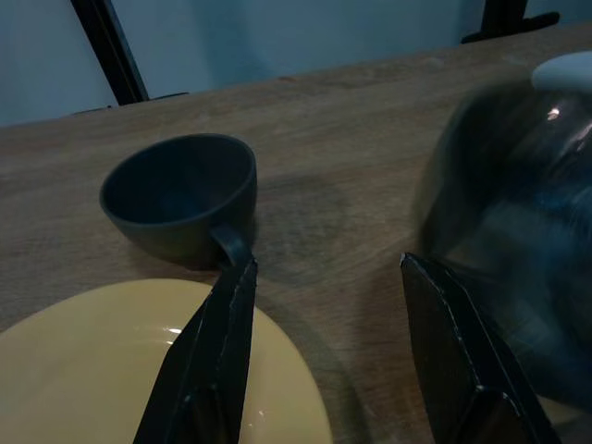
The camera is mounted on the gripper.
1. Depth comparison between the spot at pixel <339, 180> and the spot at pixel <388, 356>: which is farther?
The spot at pixel <339, 180>
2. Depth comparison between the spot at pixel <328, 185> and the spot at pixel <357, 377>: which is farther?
The spot at pixel <328, 185>
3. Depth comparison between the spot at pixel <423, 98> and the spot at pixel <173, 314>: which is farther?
The spot at pixel <423, 98>
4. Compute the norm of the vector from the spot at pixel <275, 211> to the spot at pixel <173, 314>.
Roughly 0.111m
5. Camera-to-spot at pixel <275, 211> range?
Roughly 0.281m
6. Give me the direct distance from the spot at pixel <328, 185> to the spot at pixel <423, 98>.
Roughly 0.186m
